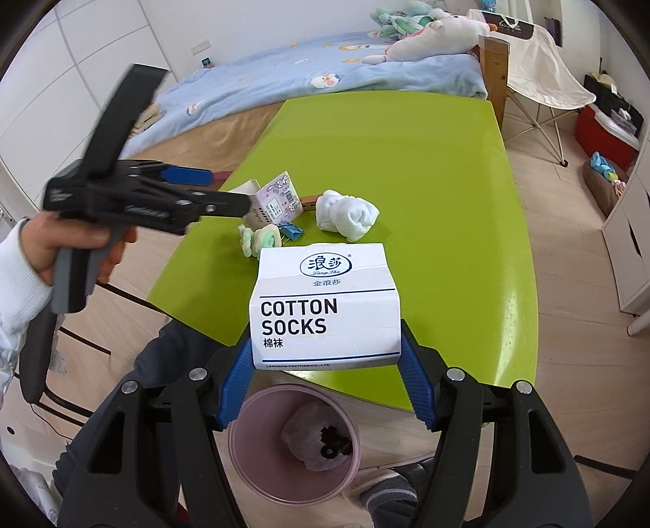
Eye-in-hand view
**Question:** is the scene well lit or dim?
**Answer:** it's brightly and fairly evenly lit.

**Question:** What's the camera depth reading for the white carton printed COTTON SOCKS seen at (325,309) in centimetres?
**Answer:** around 10.3 cm

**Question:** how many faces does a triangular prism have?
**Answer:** it has five faces.

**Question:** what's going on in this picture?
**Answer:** a black gripper with blue pads holds a small carton over a pinkish bin beside a green table, while a hand on the left holds another gripper, with a bed in the background.

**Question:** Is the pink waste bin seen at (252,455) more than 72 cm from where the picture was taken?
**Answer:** nope

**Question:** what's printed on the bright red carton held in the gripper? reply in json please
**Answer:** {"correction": "the carton in the gripper is white, not bright red", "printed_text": "COTTON SOCKS"}

